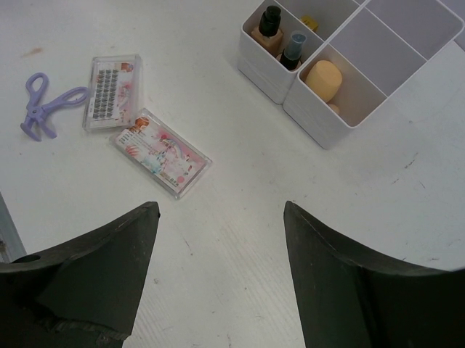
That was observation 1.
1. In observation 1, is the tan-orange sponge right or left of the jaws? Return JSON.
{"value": "right"}
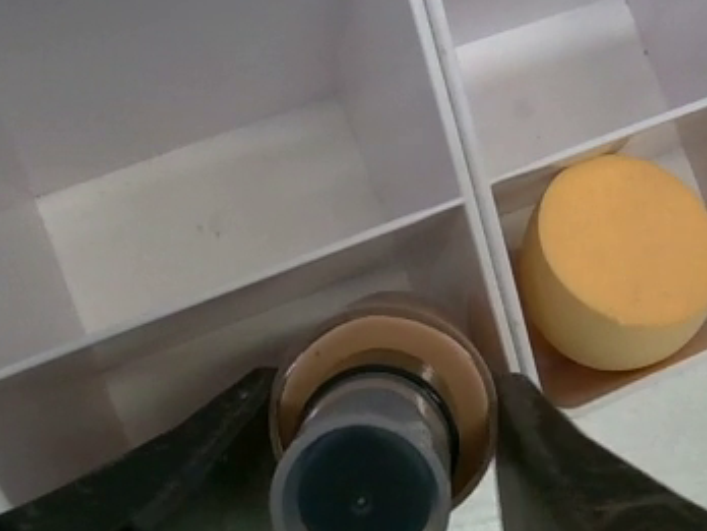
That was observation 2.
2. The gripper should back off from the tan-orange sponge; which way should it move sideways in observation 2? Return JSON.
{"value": "left"}
